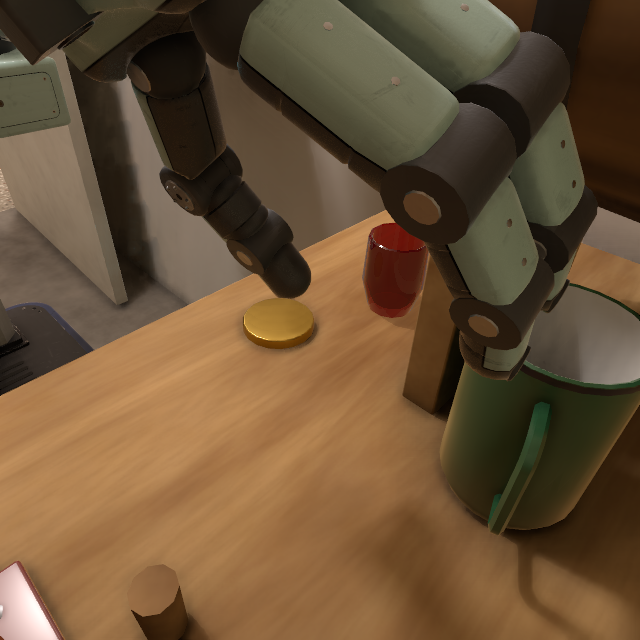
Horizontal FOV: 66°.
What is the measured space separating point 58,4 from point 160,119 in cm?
6.7

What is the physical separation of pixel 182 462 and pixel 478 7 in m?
0.308

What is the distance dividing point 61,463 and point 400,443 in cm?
23.4

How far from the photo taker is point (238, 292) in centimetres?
49.6

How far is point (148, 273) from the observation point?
1731 mm

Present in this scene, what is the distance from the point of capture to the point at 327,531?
0.301 m

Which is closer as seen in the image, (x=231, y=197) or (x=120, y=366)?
(x=231, y=197)

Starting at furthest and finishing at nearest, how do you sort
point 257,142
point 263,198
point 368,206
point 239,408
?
point 263,198, point 257,142, point 368,206, point 239,408

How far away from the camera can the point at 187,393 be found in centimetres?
38.7

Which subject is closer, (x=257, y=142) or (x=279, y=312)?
(x=279, y=312)

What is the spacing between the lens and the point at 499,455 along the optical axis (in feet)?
0.887

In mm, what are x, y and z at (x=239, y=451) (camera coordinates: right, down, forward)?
(-56, 92, 345)

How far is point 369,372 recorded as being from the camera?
412 mm

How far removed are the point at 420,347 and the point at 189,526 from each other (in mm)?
192

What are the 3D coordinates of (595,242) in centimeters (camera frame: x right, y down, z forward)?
(35.4, -10.0, 63.4)

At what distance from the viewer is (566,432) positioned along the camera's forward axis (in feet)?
0.796

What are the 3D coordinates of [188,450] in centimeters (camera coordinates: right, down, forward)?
(-9.2, 9.1, 34.5)

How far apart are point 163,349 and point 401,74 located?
363 millimetres

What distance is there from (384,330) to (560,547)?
22.1 cm

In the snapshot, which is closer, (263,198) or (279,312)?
(279,312)

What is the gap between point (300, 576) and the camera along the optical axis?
0.918 feet

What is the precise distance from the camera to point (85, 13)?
12.0 cm

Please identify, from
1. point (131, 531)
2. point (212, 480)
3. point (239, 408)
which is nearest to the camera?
point (131, 531)
